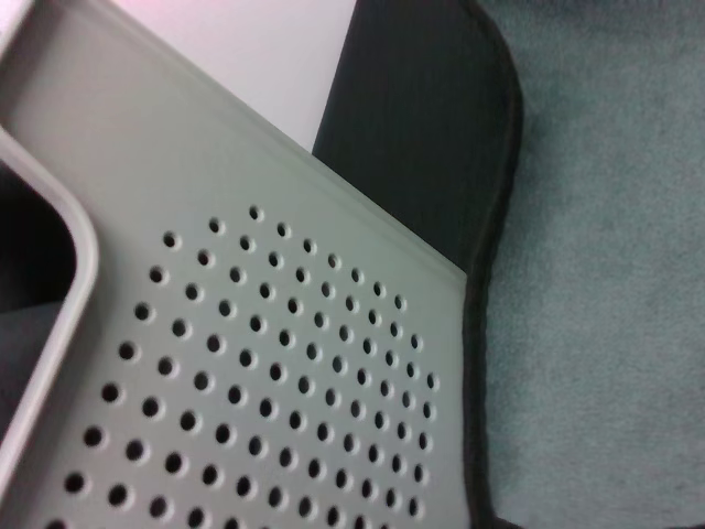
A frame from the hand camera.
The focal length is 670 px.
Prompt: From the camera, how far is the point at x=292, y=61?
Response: 19.5 inches

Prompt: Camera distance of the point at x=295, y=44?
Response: 19.8 inches

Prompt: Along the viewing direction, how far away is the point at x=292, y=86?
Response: 19.1 inches

